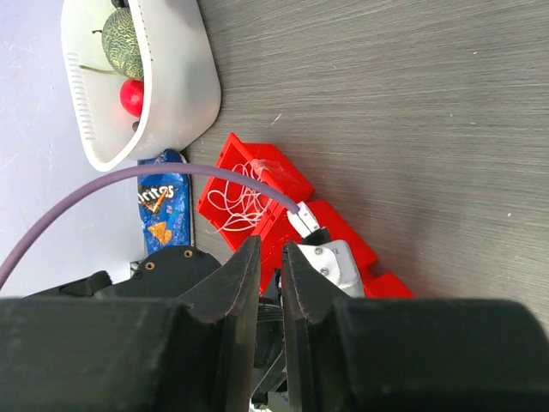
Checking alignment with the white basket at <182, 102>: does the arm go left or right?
The lateral correction needed for the white basket at <182, 102> is to the left.

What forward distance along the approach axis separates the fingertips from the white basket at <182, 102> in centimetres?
The forward distance from the fingertips along the tool axis to the white basket at <182, 102> is 34.8 cm.

